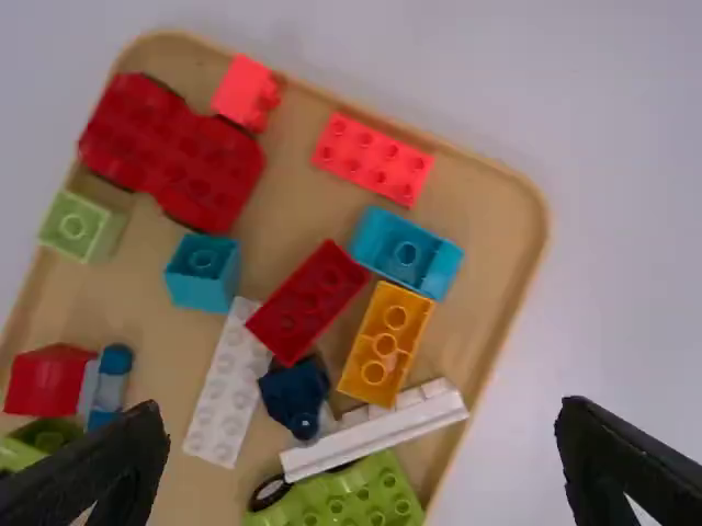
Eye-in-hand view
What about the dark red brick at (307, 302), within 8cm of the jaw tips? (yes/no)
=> no
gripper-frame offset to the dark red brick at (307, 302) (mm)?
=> The gripper should go 28mm left, 44mm down and 125mm forward.
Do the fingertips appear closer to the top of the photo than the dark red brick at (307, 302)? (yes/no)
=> No.
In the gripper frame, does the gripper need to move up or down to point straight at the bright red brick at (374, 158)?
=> Move the gripper up.
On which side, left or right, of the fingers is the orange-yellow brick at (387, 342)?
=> It's right for the orange-yellow brick at (387, 342).
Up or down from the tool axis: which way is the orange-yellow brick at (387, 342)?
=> You'd move down.
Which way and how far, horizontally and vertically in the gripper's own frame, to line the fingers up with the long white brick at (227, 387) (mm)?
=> Move the gripper 77mm left and 98mm down.
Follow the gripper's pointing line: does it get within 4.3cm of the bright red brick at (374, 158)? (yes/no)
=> yes
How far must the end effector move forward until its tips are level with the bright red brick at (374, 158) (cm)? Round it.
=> Still 18cm.
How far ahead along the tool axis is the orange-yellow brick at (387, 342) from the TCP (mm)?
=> The orange-yellow brick at (387, 342) is 122mm ahead.
